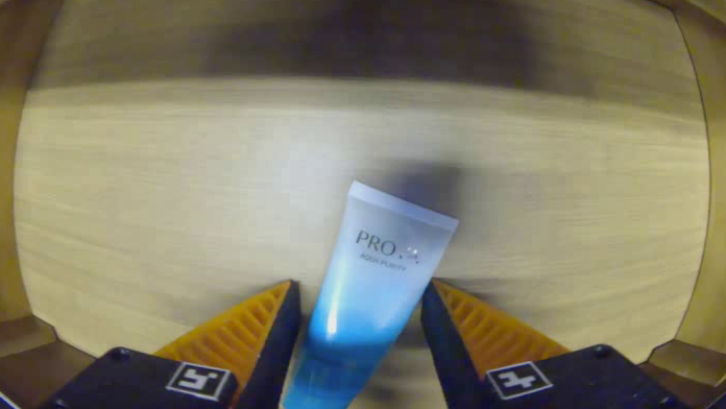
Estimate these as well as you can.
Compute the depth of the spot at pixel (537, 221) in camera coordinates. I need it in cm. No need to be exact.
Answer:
Looks like 15 centimetres.
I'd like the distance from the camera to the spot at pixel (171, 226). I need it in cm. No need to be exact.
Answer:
Around 14 centimetres.
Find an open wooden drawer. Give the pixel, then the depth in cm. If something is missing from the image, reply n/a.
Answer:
(357, 119), 14 centimetres
